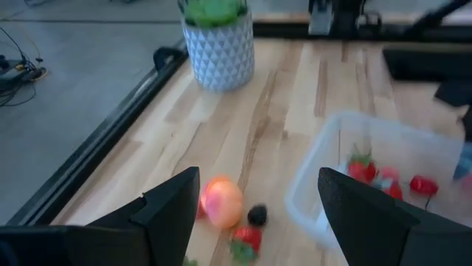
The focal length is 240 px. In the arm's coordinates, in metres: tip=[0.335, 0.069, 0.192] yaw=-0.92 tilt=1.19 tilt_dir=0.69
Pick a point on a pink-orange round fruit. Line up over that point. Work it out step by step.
Pink-orange round fruit: pixel (221, 201)
Spot straight below the gripper: below the image
Gap right in the image ≈ -0.047 m
Gap up in the image ≈ 0.092 m
Image right, in the arm's axes = (cos(yaw), sin(yaw)) = (cos(-0.92), sin(-0.92)) = (0.606, -0.796)
Image up, in the arm's axes = (-sin(yaw), cos(yaw)) = (0.796, 0.606)
Move = gap right × image right + gap up × image up = -0.047 × (0.606, -0.796) + 0.092 × (0.796, 0.606) = (0.045, 0.093) m
Target = tip + move = (0.335, 0.069) + (0.045, 0.093) = (0.380, 0.162) m
Distance to move = √(0.045² + 0.093²) = 0.103 m
Lined up already (within 0.02 m)? 0.103 ≥ 0.02, so no
